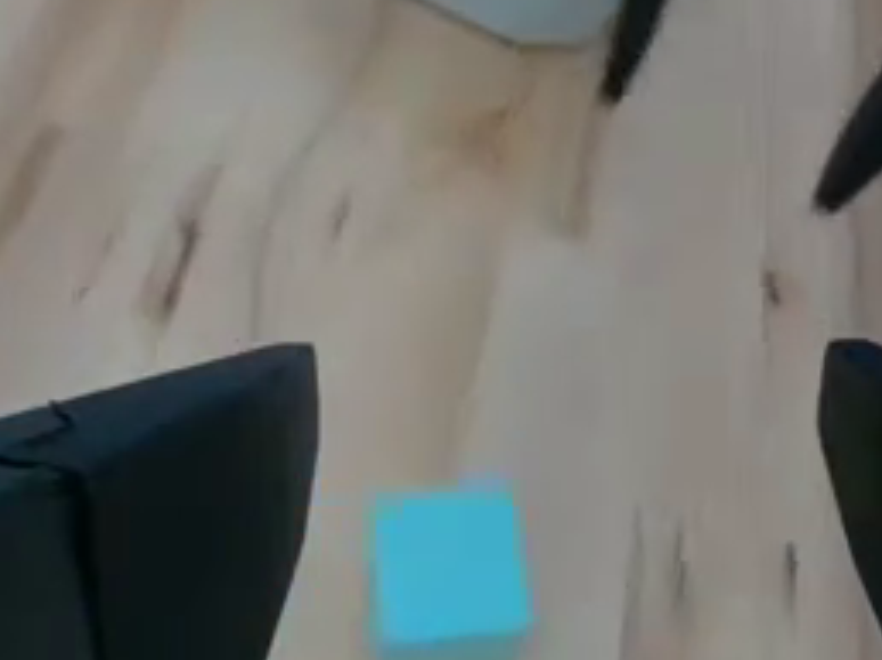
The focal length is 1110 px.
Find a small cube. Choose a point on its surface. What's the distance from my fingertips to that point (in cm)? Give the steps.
Where the fingertips would meet: pixel (572, 398), depth ≈ 11.0 cm
Small cube: pixel (452, 606), depth ≈ 21.5 cm
Forward = object depth - fingertip depth = 21.5 - 11.0 = 10.5 cm
Right of the fingertips ≈ -1.3 cm
Down from the fingertips ≈ 5.9 cm
Total distance = √(forward² + right² + down²) = √(10.5² + (-1.3)² + 5.9²) = 12.1 cm
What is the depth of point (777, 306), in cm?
29.9
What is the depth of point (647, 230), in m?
0.31
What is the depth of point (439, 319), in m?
0.28
